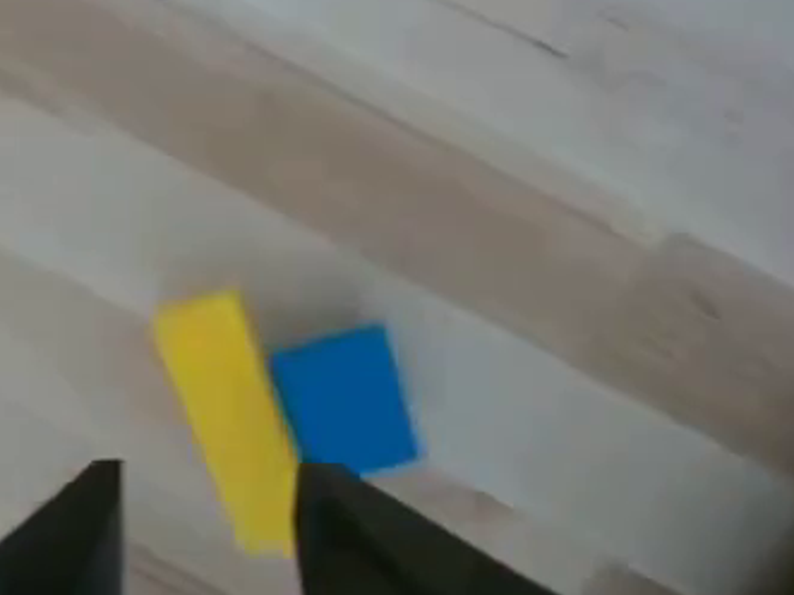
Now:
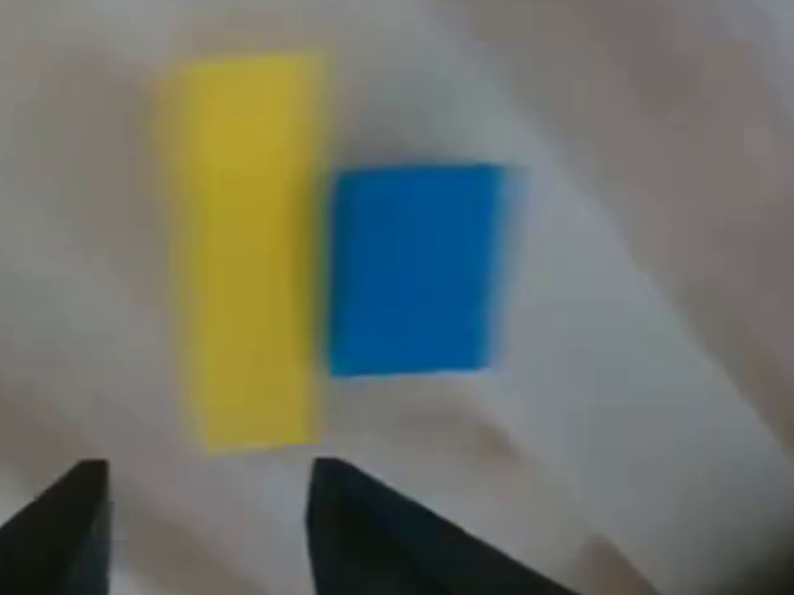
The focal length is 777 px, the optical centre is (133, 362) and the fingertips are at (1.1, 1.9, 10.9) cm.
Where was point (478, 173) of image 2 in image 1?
[371, 333]
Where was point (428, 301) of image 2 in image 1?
[363, 420]
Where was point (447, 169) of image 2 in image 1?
[348, 335]
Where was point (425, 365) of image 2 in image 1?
[384, 461]
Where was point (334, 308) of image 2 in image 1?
[297, 436]
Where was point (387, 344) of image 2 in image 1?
[344, 452]
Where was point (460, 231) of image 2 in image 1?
[370, 371]
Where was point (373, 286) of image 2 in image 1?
[318, 418]
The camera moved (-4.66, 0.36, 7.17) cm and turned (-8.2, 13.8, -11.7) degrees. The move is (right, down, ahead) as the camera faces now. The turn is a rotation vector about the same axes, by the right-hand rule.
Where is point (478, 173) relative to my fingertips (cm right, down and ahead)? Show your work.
In image 1: (371, 333)
Lens distortion: small
Corrected for the turn = (371, 333) rotated by (8.2, -13.8, 11.7) degrees = (191, 253)
Parallax in x = 191 - 478 = -287 px
Pixels from centre = 191 - 133 = 58 px
Depth = (focal length · move right - pixels from centre · move ahead) / parallax = (777 · (-4.66) - 58 · 7.17) / (-287) = (-3620.82 - 415.86) / (-287) = -4036.68 / (-287) = 14.1 cm
Right of the camera = (x - centre x) · depth / focal length = (478 - 133) · 14.1 / 777 = 6.3 cm
Down from the camera = (y - centre y) · depth / focal length = (173 - 362) · 14.1 / 777 = -3.4 cm
Offset = (right, down, depth) - fingertips = (6.3, -3.4, 14.1) - (1.1, 1.9, 10.9) = (5.2, -5.3, 3.2) cm
Between the fingers? no
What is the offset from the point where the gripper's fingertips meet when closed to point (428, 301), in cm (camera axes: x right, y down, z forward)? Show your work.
In image 1: (363, 420)
Lens distortion: small
Corrected for the turn = (363, 420) rotated by (8.2, -13.8, 11.7) degrees = (165, 334)
Parallax in x = 165 - 428 = -263 px
Pixels from centre = 165 - 133 = 32 px
Depth = (focal length · move right - pixels from centre · move ahead) / parallax = (777 · (-4.66) - 32 · 7.17) / (-263) = (-3620.82 - 229.44) / (-263) = -3850.26 / (-263) = 14.6 cm
Right of the camera = (x - centre x) · depth / focal length = (428 - 133) · 14.6 / 777 = 5.5 cm
Down from the camera = (y - centre y) · depth / focal length = (301 - 362) · 14.6 / 777 = -1.1 cm
Offset = (right, down, depth) - fingertips = (5.5, -1.1, 14.6) - (1.1, 1.9, 10.9) = (4.4, -3.0, 3.7) cm
Between the fingers? no
